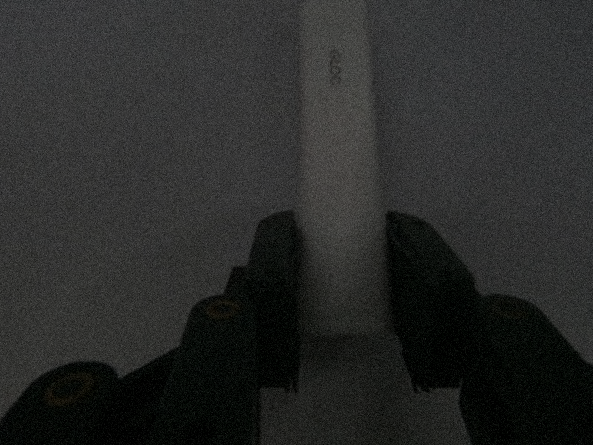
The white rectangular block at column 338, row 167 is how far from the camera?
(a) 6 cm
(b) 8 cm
(b)

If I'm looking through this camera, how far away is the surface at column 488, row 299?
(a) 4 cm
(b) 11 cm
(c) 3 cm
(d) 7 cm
(d)

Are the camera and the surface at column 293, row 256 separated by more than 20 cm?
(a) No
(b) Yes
(a)

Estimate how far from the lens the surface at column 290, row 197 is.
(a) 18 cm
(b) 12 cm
(b)

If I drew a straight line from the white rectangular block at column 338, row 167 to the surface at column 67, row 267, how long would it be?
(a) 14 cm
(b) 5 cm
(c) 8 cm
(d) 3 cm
(c)

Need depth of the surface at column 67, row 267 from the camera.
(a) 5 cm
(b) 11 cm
(b)

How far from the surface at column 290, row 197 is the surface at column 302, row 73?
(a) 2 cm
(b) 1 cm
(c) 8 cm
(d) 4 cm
(d)

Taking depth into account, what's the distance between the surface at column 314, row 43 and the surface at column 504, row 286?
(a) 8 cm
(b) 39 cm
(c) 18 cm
(a)

